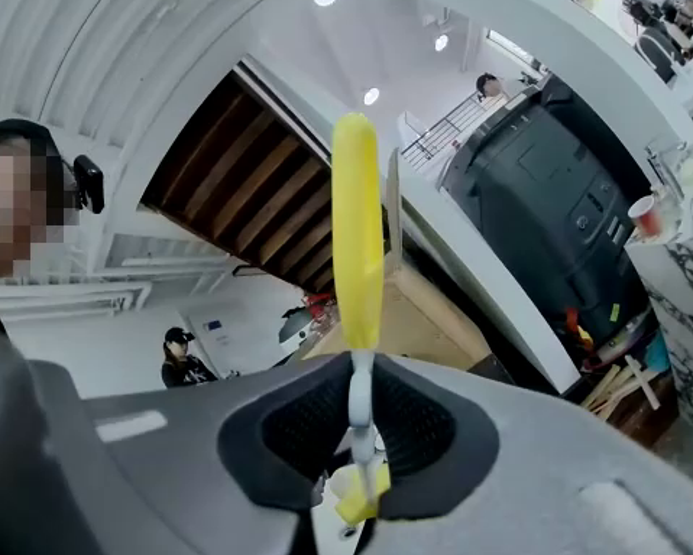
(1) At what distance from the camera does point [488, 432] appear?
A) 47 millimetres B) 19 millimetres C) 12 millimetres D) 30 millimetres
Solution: A) 47 millimetres
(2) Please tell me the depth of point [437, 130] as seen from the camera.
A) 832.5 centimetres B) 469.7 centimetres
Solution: B) 469.7 centimetres
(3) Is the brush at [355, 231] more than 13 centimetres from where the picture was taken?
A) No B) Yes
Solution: A) No
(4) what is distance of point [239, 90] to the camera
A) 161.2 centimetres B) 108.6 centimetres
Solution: B) 108.6 centimetres
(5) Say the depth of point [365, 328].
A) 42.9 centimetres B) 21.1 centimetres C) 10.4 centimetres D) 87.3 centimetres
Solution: C) 10.4 centimetres
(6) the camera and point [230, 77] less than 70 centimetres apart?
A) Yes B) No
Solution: B) No
